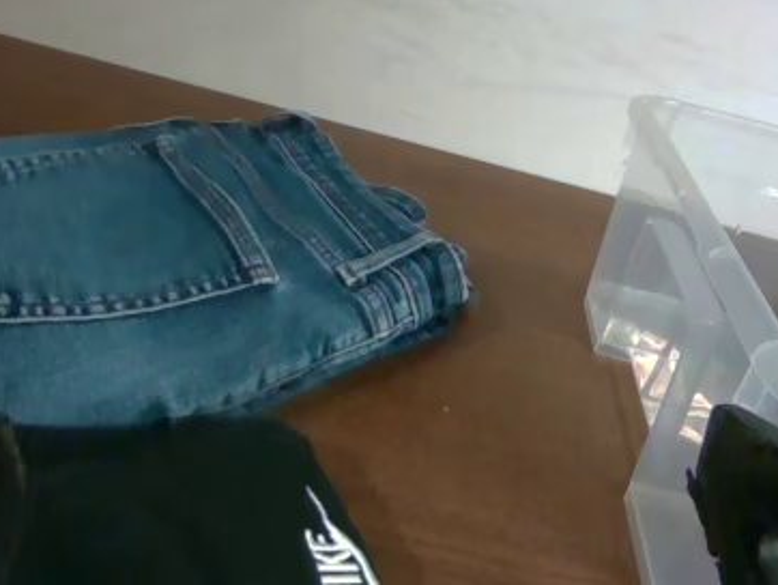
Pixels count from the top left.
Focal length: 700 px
forward end effector travel left to the jeans @ (142,274): 19.4 cm
side offset from the jaws to the black garment @ (196,502): 5.5 cm left
the jeans @ (142,274) horizontal side vs hand: left
Up or down in image to aim the jaws at the black garment @ (196,502): down
